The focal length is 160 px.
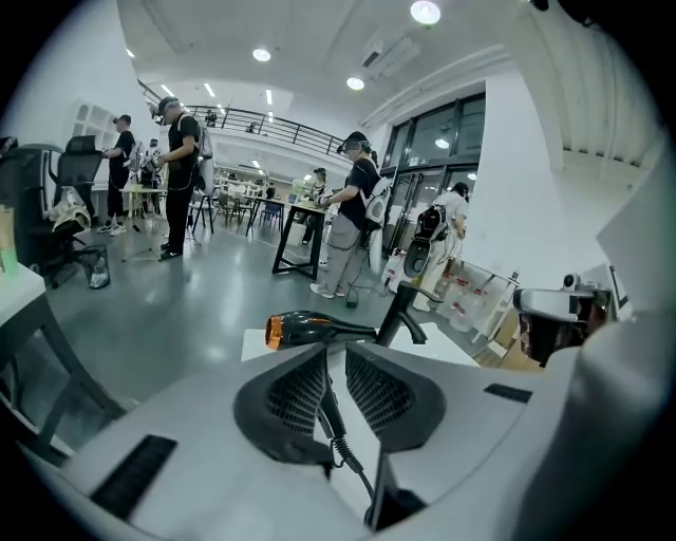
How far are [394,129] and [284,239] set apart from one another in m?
5.754

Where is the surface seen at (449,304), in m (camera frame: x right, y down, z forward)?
(1.411, 0.484, 1.703)

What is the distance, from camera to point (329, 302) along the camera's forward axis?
139.4 centimetres

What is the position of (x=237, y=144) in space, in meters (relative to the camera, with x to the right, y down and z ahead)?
(-3.154, -3.902, 3.848)

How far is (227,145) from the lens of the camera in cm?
383.4

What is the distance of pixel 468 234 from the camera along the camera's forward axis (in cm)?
197.0

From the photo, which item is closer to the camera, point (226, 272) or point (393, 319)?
point (393, 319)

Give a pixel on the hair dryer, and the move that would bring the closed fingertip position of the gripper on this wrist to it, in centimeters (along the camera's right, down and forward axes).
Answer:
(317, 327), offset (-4.0, 5.2, 15.3)

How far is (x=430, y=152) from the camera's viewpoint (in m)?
3.150

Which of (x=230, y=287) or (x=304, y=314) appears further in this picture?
(x=230, y=287)

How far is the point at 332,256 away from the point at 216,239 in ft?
6.502

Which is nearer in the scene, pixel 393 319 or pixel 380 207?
pixel 393 319

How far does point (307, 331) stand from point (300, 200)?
1404 millimetres

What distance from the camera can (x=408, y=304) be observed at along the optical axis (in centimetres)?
30.3

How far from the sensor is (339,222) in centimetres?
123.6

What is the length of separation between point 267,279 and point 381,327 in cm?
138.0

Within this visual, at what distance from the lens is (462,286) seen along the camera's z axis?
1631 millimetres

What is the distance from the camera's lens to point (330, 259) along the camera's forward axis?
1.376m
